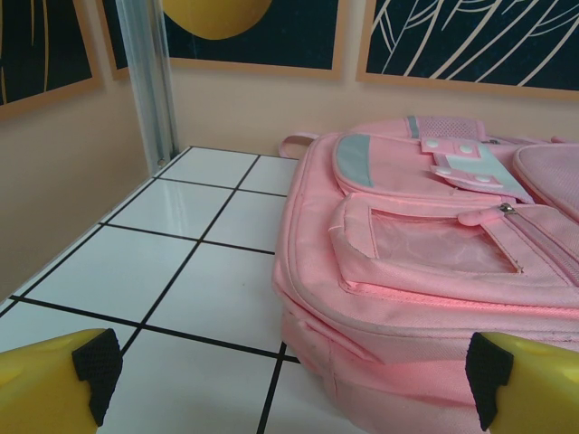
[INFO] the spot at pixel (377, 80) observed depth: 0.434 meters
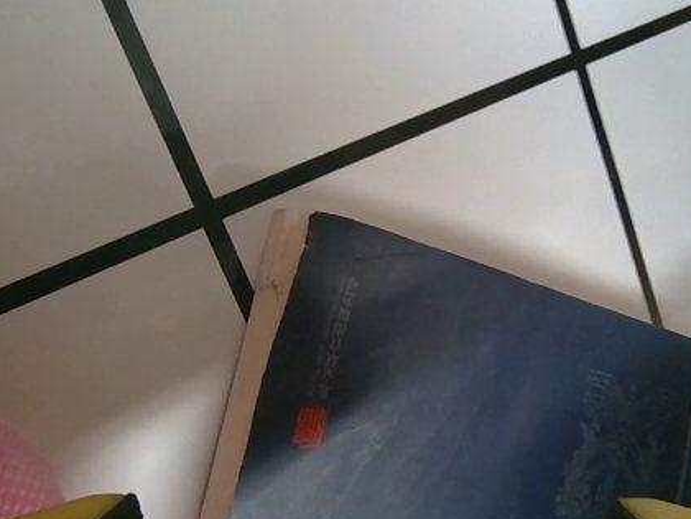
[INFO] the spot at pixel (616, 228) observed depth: 0.165 meters
